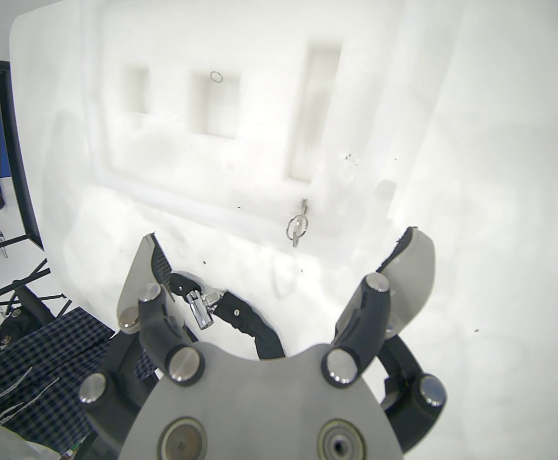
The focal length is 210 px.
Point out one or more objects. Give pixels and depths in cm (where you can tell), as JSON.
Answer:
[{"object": "key", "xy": [297, 223], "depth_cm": 17.7}, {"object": "small loose ring", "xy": [217, 76]}, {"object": "checked cloth", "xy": [40, 349]}]

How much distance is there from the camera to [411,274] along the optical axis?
8.3 centimetres

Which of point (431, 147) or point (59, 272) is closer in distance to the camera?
point (431, 147)

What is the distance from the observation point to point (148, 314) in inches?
2.85

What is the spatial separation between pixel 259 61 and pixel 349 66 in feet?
0.226

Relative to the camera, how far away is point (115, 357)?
0.231 feet

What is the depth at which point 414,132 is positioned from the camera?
162 mm

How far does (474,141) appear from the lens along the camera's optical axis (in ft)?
0.488

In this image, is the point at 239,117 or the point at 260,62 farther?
the point at 239,117

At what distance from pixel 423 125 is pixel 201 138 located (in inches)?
7.48

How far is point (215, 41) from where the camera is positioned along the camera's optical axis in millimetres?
162

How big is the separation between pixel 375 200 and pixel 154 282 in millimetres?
181

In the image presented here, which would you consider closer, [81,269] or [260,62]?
[260,62]

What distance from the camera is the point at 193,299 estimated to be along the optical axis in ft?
0.904

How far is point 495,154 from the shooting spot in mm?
146

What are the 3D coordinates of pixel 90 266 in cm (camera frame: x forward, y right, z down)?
(39.7, -36.7, 9.9)

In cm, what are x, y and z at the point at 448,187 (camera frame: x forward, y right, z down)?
(16.5, 14.5, -2.5)

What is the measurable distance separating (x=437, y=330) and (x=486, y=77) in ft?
0.753
